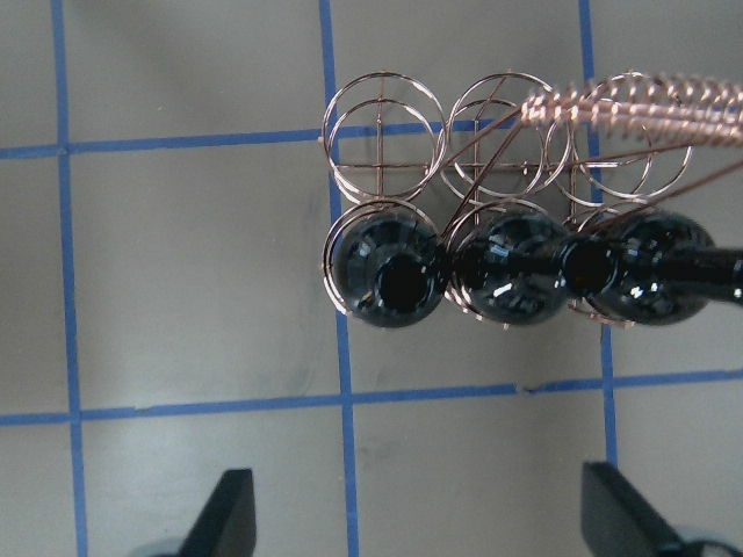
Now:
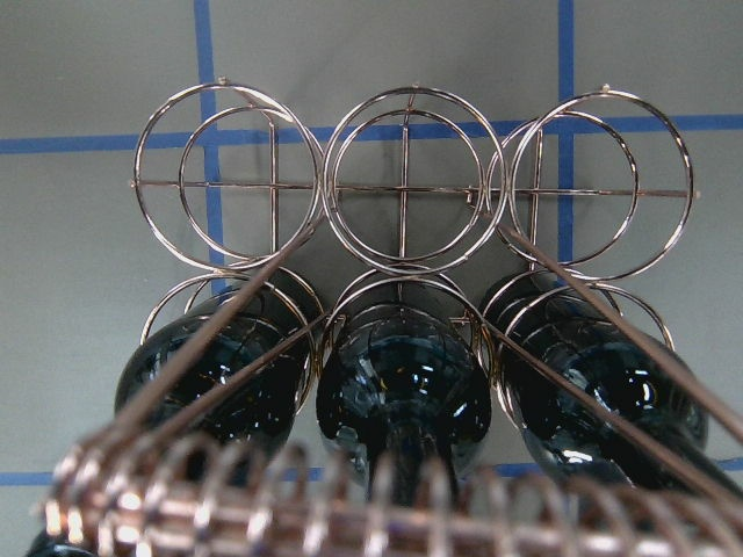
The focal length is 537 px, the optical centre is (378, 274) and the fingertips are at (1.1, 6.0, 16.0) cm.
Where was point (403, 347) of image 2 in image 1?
[518, 222]
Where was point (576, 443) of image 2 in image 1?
[640, 277]
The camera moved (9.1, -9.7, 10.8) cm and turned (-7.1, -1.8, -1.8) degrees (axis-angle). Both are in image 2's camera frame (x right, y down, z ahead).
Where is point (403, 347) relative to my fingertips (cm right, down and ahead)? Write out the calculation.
Same point in image 1: (518, 222)
Lens distortion: small
Without the rotation = (518, 222) rotated by (7.1, 1.8, 1.8) degrees = (542, 158)
Parallax in y = 158 - 347 = -189 px
Pixels from centre = 158 - 274 = -116 px
Depth = (focal length * move down - pixels from centre * move ahead) / parallax = (537 * (-9.7) - (-116) * 10.8) / (-189) = (-5208.9 - (-1252.8)) / (-189) = -3956.1 / (-189) = 20.9 cm
Right of the camera = (x - centre x) * depth / focal length = (403 - 378) * 20.9 / 537 = 1.0 cm
Down from the camera = (y - centre y) * depth / focal length = (347 - 274) * 20.9 / 537 = 2.8 cm
From the fingertips = (right, down, depth) - fingertips = (1.0, 2.8, 20.9) - (1.1, 6.0, 16.0) = (-0.1, -3.2, 4.9) cm
Between the fingers? no
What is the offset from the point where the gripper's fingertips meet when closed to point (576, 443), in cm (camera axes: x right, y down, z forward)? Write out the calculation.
Same point in image 1: (640, 277)
Lens distortion: small
Without the rotation = (640, 277) rotated by (7.1, 1.8, 1.8) degrees = (664, 218)
Parallax in y = 218 - 443 = -225 px
Pixels from centre = 218 - 274 = -56 px
Depth = (focal length * move down - pixels from centre * move ahead) / parallax = (537 * (-9.7) - (-56) * 10.8) / (-225) = (-5208.9 - (-604.8)) / (-225) = -4604.1 / (-225) = 20.5 cm
Right of the camera = (x - centre x) * depth / focal length = (576 - 378) * 20.5 / 537 = 7.6 cm
Down from the camera = (y - centre y) * depth / focal length = (443 - 274) * 20.5 / 537 = 6.5 cm
From the fingertips = (right, down, depth) - fingertips = (7.6, 6.5, 20.5) - (1.1, 6.0, 16.0) = (6.5, 0.5, 4.5) cm
Between the fingers? no
